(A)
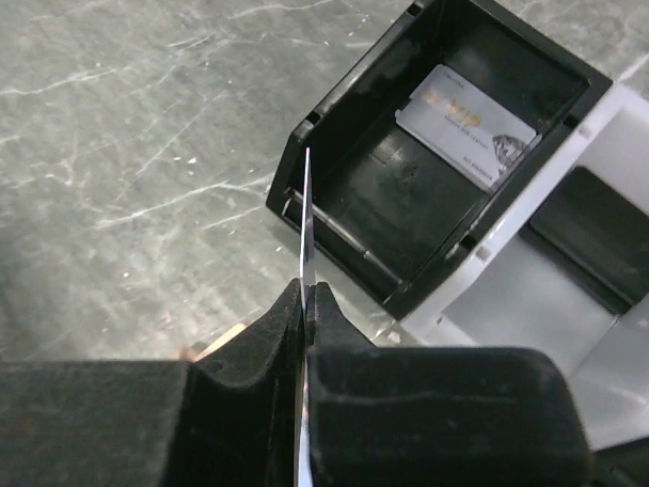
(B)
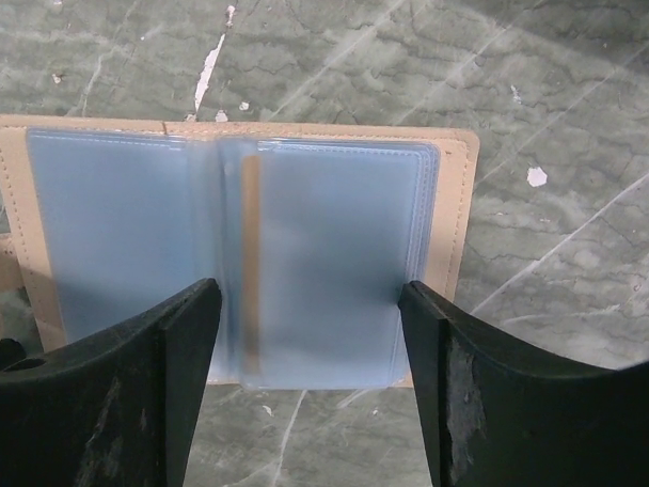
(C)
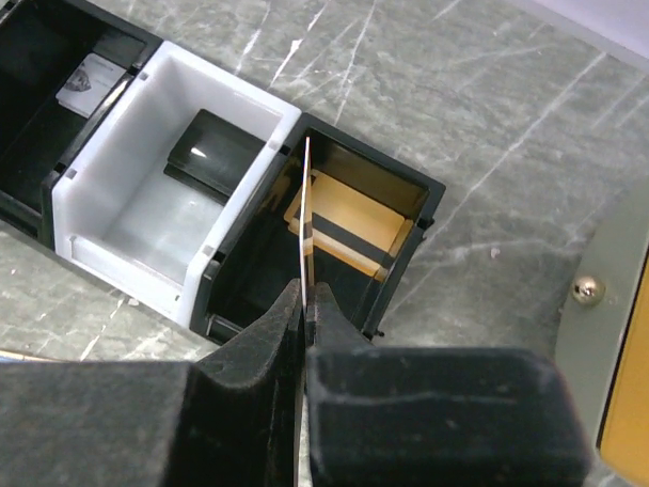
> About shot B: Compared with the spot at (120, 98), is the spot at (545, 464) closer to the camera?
yes
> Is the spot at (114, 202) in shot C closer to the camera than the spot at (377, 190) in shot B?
no
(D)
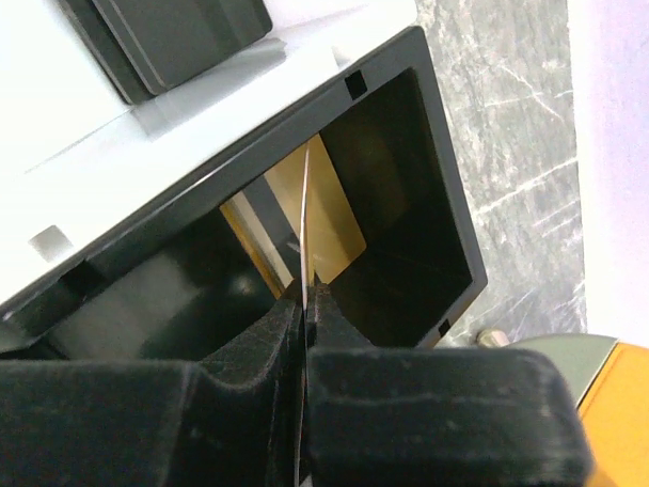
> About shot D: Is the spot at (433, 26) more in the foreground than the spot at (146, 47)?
no
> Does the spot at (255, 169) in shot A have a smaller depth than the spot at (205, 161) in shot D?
no
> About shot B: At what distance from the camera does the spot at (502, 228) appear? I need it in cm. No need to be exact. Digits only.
15
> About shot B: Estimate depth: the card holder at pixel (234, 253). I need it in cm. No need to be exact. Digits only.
15
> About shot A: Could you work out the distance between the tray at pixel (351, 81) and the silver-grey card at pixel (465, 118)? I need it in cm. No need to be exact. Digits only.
11
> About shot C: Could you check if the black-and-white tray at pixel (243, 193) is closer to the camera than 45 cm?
yes
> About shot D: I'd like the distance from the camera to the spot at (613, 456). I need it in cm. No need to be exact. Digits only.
24
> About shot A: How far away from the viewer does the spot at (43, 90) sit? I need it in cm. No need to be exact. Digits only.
36
